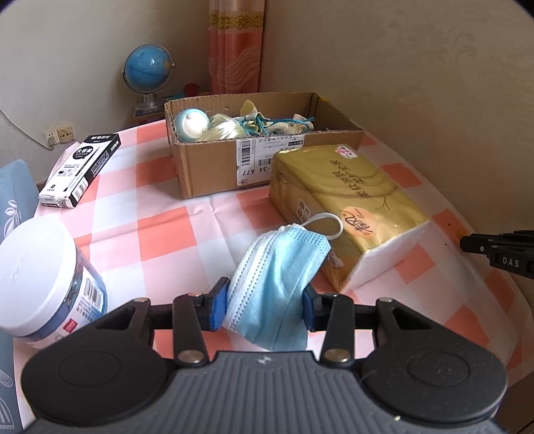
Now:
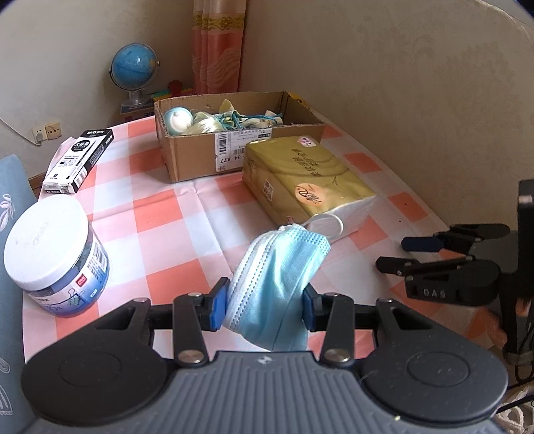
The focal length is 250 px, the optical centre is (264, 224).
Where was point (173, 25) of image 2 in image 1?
[188, 25]
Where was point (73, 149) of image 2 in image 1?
[75, 156]
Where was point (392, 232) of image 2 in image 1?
[440, 260]
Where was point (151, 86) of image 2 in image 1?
[165, 89]
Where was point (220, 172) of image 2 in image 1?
[241, 186]
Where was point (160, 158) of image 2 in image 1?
[172, 168]
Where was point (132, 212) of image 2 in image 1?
[136, 235]
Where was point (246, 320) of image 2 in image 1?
moved
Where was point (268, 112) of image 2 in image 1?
[296, 115]
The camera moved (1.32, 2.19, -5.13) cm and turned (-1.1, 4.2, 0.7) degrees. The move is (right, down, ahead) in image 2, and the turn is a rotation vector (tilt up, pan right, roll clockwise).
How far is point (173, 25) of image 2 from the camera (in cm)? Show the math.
Match in image 1: (188, 25)
Lens distortion: too large to triangulate
Depth by eye ≈ 81.7 cm
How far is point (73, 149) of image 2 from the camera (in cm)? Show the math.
Match in image 1: (75, 156)
Lens distortion: too large to triangulate
Depth by eye ≈ 31.0 cm
